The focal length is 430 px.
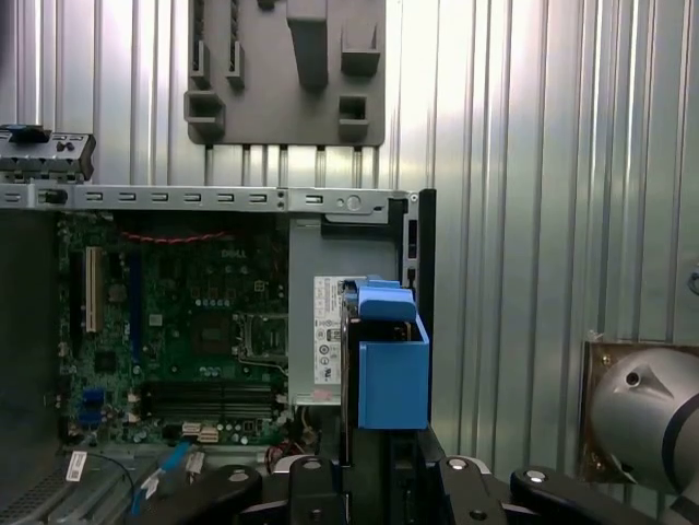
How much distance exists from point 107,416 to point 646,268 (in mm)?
605

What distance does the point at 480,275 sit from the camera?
47.5cm

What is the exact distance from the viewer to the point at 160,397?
1.464ft

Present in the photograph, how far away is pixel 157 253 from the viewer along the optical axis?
17.51 inches

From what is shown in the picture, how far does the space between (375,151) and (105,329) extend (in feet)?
1.12

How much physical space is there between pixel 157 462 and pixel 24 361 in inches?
6.42

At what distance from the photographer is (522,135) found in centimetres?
47.3

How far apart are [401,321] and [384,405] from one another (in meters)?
0.03

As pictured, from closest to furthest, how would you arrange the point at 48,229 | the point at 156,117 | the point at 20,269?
the point at 20,269 < the point at 48,229 < the point at 156,117

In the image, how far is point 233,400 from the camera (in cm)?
44.9

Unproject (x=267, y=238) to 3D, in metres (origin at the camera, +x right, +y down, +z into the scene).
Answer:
(-0.085, -0.030, 0.445)

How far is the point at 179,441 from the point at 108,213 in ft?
0.86

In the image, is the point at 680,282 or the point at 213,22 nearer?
the point at 213,22

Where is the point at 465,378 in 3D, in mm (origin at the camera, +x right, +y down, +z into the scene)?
(129, 123, 478)

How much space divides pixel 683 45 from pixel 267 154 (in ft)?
1.57

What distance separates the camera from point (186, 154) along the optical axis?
1.517ft

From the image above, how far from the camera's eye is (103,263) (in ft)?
1.44

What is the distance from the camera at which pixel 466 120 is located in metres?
0.47

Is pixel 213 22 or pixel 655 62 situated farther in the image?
pixel 655 62

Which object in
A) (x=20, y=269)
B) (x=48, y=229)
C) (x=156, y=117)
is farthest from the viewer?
(x=156, y=117)

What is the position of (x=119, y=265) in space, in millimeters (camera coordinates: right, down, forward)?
(-236, -3, 441)

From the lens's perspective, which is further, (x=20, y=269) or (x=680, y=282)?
(x=680, y=282)

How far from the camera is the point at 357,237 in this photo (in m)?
0.31
